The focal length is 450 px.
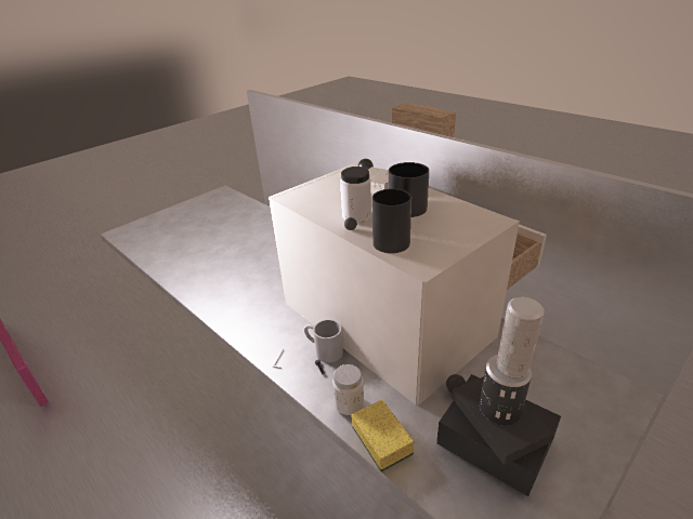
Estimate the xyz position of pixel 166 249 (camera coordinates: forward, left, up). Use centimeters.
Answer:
(154.0, 61.1, 3.5)

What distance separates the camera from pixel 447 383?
0.97 meters

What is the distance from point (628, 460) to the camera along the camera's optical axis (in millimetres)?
839

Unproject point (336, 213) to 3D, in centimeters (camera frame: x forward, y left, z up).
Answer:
(100.4, 2.3, 10.2)

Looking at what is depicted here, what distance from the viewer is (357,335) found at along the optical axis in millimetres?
1030

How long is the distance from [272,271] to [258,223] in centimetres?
32.7

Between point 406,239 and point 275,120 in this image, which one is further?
point 275,120

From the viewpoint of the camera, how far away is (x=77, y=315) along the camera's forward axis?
2396mm

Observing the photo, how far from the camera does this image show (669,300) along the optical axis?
3.435 feet

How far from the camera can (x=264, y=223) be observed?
165.7 cm

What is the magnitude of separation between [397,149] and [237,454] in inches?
48.47

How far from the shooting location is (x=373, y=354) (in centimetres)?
101.2

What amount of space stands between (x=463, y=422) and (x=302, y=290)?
504 mm

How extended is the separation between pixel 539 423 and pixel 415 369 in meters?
0.24

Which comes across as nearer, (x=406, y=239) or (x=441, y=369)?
(x=406, y=239)

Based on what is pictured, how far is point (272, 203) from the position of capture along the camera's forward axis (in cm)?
108.4

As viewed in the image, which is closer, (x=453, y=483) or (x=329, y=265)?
(x=453, y=483)
